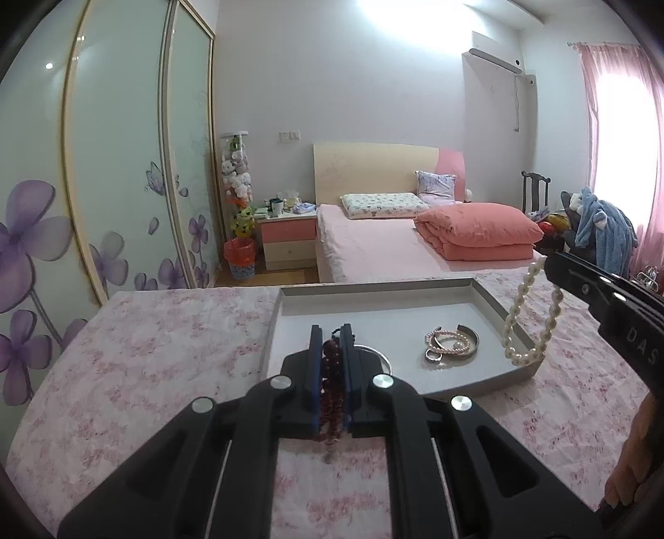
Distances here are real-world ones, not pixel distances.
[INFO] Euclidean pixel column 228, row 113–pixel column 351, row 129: 1.10 metres.
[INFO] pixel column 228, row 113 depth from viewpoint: 1.81 metres.
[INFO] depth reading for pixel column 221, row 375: 0.26 metres.
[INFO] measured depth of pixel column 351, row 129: 2.01 metres.
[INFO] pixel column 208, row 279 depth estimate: 1.82 metres.
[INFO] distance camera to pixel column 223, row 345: 0.31 metres.
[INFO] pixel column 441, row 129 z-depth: 2.05 metres.
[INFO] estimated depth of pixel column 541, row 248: 1.80 metres.
